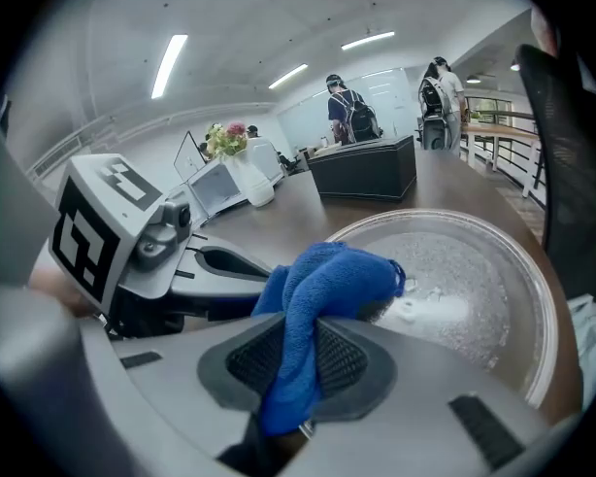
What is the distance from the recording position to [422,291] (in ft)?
0.324

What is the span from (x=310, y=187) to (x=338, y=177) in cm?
19.9

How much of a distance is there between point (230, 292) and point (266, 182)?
49.2 cm

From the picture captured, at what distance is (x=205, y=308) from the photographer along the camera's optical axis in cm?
8.8

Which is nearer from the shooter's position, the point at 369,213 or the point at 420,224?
the point at 420,224

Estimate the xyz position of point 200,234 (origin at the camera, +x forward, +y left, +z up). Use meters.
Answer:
(0.139, 0.103, 0.004)

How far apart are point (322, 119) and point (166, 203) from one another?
5149mm

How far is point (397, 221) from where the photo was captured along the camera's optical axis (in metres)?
0.176

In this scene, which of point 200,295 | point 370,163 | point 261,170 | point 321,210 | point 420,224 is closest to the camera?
point 200,295

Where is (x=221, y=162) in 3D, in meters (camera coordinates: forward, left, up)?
(0.467, 0.277, 0.276)

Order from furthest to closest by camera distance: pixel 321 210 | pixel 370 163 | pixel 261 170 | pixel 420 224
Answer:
pixel 261 170, pixel 321 210, pixel 370 163, pixel 420 224

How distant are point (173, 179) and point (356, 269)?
3.832m

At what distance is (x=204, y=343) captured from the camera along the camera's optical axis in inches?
2.10

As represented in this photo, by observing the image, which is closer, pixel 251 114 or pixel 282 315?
pixel 282 315

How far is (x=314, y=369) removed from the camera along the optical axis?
0.289 ft

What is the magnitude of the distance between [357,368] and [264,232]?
12.02 inches

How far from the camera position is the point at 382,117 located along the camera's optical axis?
2.954 meters

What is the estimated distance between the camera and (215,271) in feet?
0.345

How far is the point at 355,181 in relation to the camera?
0.264 meters

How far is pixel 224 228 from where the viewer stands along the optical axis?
49.5cm

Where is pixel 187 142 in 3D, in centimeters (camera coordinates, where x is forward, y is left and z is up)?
(151.6, 150.0, 131.3)

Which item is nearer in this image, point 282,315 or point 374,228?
point 282,315

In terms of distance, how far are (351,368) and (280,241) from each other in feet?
0.756
